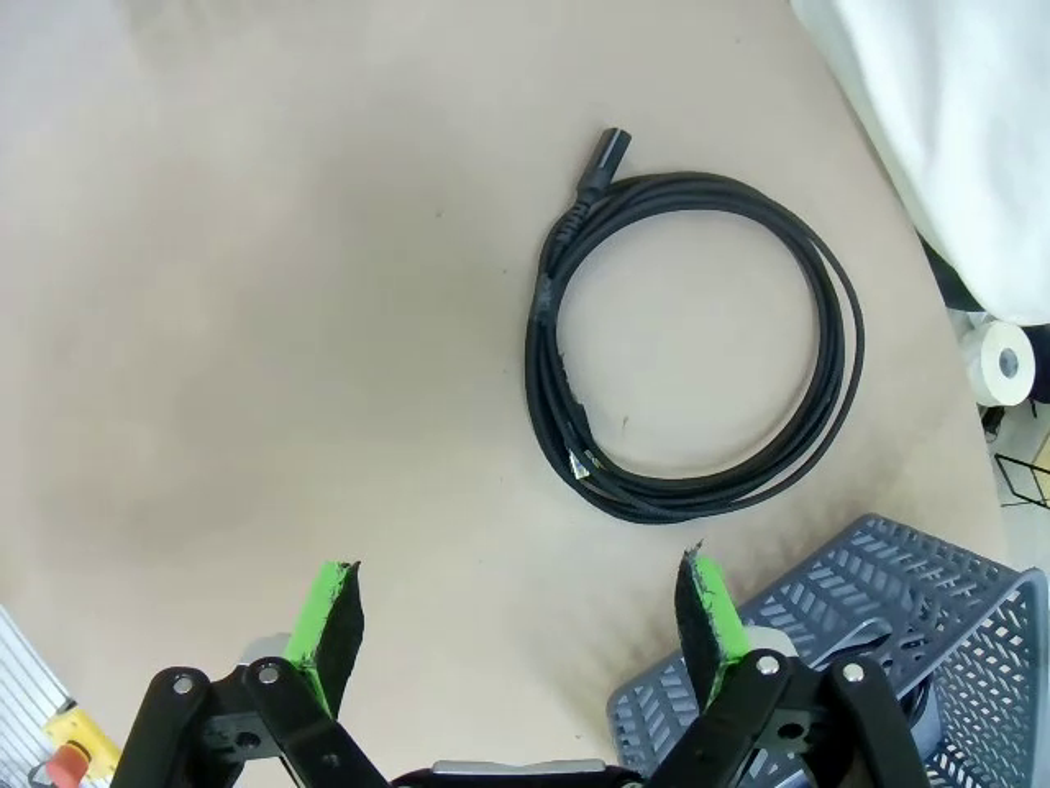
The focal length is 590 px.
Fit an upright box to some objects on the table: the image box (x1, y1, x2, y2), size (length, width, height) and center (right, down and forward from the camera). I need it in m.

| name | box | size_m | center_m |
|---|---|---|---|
| coiled black cable | [525, 128, 865, 524] | [0.181, 0.168, 0.018] | [0.089, -0.016, 0.269] |

